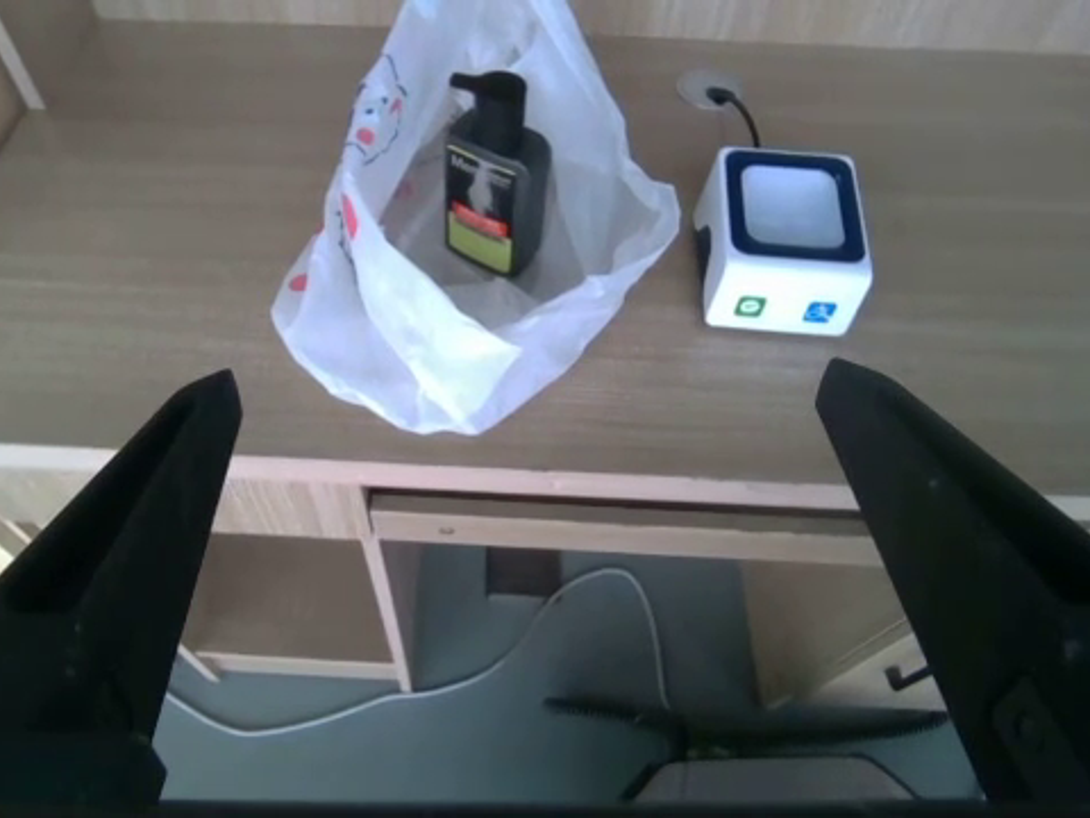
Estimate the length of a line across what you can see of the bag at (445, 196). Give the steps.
True size ≈ 17.2 cm
Endpoints: (345, 148), (629, 285)
Size in pixels = √((629 − 345)² + (285 − 148)²) = 315 px
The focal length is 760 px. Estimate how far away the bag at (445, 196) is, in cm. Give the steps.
Distance from the camera = focal length × true size / size in pixels = 760 × 17.2 / 315 = 41.5 cm
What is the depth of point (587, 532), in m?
0.532
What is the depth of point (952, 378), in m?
0.480
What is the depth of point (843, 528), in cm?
49.7
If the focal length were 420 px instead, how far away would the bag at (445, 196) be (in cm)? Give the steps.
Distance from the camera = focal length × true size / size in pixels = 420 × 17.2 / 315 = 22.9 cm
